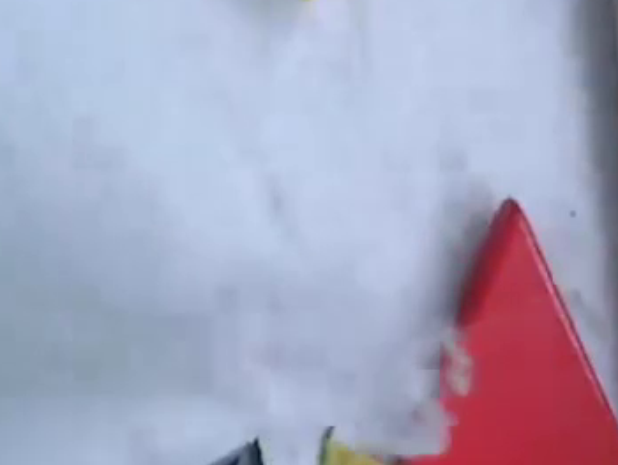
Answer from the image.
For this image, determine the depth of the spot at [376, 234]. ~14.2 centimetres
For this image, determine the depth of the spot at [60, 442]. ~15.7 centimetres
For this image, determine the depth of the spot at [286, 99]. ~13.6 centimetres
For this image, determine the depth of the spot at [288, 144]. ~13.8 centimetres
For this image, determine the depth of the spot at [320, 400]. ~15.3 centimetres
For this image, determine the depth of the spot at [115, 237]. ~14.4 centimetres
